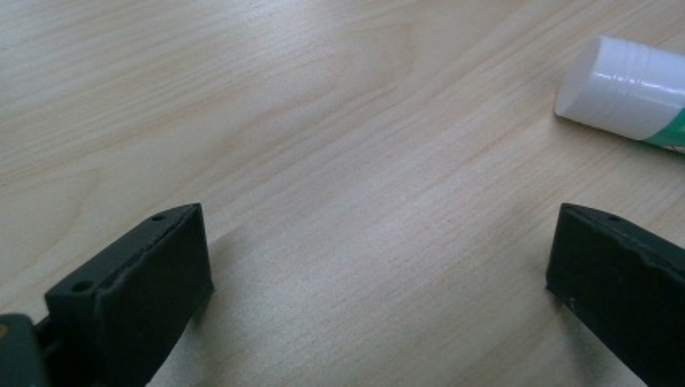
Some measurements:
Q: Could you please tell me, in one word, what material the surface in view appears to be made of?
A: Wood.
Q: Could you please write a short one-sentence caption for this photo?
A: A white and green cylindrical item lies on a pale wood-grain surface beyond a gripper's dark jaws.
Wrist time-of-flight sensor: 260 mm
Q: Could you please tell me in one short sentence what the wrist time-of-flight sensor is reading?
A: The wrist time-of-flight sensor is reading 260 mm.
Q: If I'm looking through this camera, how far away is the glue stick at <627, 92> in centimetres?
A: I'd say 10.1 centimeters.
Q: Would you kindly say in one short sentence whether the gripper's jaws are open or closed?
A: The gripper's jaws are open, with a gap between them.
